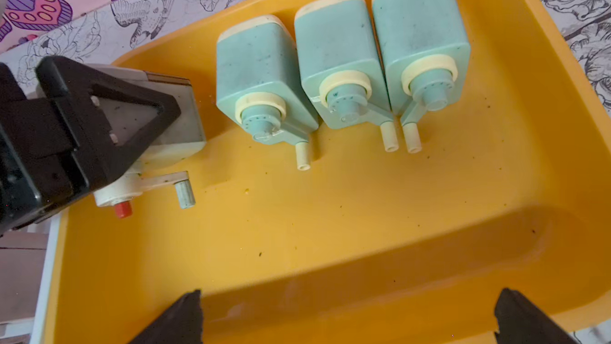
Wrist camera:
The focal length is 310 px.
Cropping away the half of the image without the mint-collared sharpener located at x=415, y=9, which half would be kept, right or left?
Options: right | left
right
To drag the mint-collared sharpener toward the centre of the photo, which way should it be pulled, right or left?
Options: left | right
left
